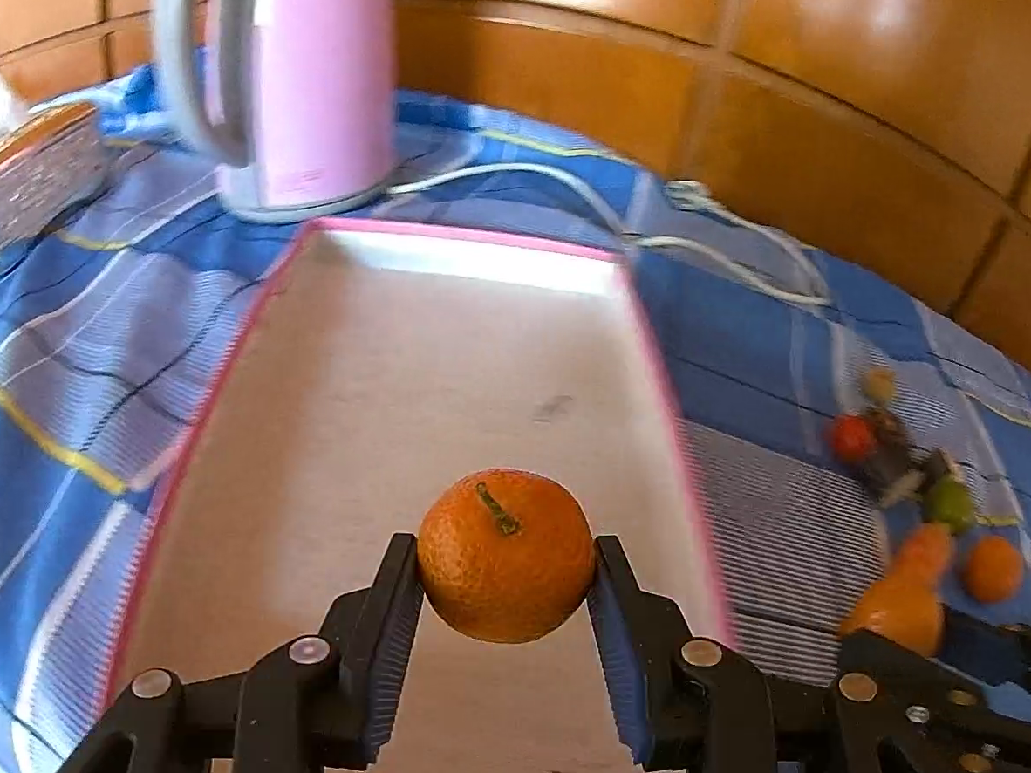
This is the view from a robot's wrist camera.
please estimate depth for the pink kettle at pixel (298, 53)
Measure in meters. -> 0.265
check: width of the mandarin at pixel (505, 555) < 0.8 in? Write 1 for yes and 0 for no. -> 0
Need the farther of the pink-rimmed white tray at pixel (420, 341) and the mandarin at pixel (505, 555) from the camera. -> pink-rimmed white tray
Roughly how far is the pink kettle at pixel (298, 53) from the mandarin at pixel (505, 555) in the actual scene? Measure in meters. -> 0.327
